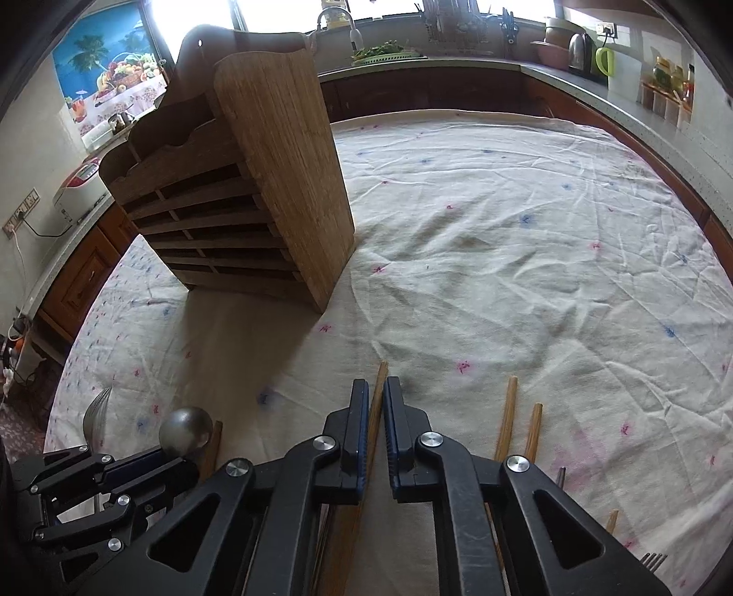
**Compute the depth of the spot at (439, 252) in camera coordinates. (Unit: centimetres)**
16.9 centimetres

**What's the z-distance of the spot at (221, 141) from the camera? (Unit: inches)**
3.0 inches

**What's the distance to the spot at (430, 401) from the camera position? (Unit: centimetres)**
11.9 centimetres

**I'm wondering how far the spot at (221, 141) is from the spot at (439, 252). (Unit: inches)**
5.3 inches

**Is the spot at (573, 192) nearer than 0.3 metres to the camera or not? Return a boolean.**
true

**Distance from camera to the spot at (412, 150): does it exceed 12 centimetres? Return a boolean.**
true

